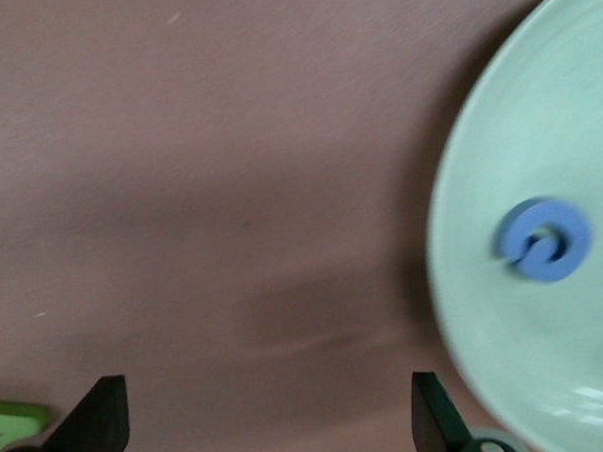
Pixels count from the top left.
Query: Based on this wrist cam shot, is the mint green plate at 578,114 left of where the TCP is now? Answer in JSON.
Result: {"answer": false}
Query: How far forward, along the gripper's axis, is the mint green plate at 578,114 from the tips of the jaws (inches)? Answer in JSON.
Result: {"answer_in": 0.8}
